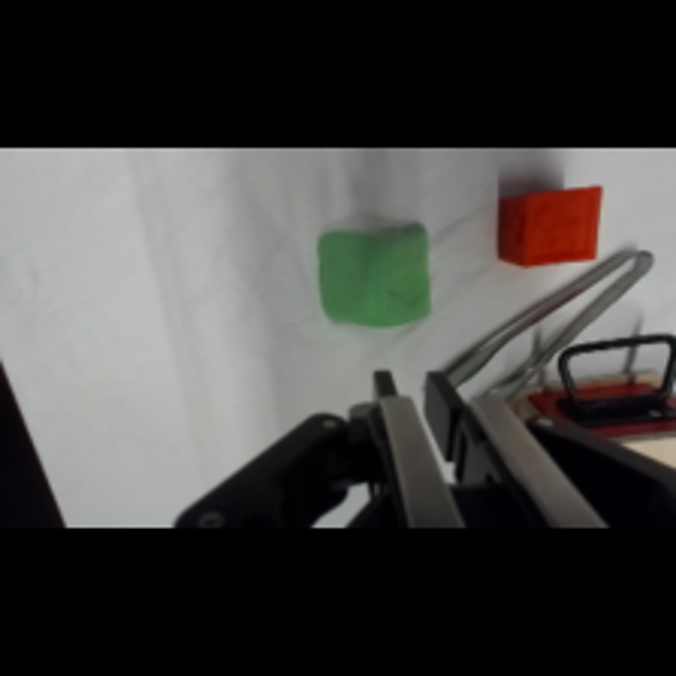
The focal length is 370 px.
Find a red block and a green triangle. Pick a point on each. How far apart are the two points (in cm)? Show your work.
Red block: at (550, 224), depth ≈ 28.2 cm
Green triangle: at (375, 273), depth ≈ 29.4 cm
Offset across the image ≈ 13.8 cm
Depth offset = 29.4 − 28.2 = 1.2 cm
Distance = √(offset across the image² + depth offset²) = √(13.8² + 1.2²) = 13.9 cm
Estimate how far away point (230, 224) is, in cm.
33.0
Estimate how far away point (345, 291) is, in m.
0.313
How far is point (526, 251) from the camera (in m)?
0.287
